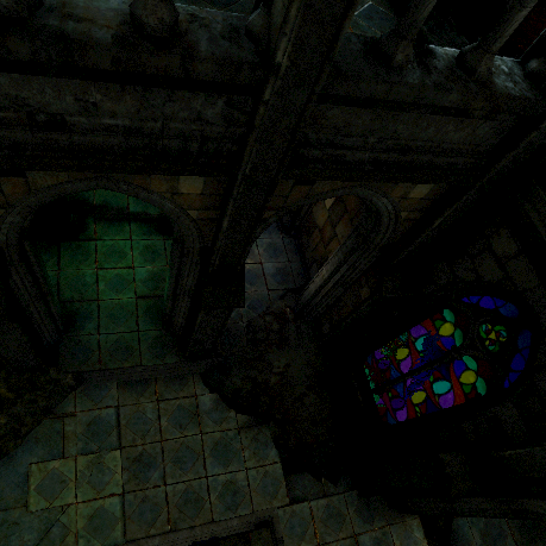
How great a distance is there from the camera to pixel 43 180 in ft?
12.4

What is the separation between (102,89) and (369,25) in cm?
494

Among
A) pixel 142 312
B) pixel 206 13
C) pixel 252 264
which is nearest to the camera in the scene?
pixel 206 13

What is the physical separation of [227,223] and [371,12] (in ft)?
15.2

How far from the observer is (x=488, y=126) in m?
4.77

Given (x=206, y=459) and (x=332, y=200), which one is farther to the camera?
(x=332, y=200)

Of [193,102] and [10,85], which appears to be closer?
[10,85]

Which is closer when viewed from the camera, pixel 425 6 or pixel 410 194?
pixel 425 6

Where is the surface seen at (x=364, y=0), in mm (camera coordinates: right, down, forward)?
(1459, -4466, 6866)

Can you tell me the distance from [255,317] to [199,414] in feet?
8.56

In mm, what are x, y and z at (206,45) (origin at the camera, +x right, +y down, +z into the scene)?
(-549, -1791, 3146)

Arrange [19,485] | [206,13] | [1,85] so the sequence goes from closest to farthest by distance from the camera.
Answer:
[1,85] → [206,13] → [19,485]

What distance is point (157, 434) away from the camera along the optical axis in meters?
7.19

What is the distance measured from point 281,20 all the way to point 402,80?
4.47ft

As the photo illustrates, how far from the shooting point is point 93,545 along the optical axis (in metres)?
5.91

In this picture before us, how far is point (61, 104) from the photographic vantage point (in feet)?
10.4

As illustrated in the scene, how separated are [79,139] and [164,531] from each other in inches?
260

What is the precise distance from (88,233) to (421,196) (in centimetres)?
716

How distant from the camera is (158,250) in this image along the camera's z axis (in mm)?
9173

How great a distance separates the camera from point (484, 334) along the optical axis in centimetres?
1089

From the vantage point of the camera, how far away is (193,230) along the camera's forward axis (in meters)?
5.17

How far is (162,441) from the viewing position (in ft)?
23.6

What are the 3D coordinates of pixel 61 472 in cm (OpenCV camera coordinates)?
(-385, 363, 630)
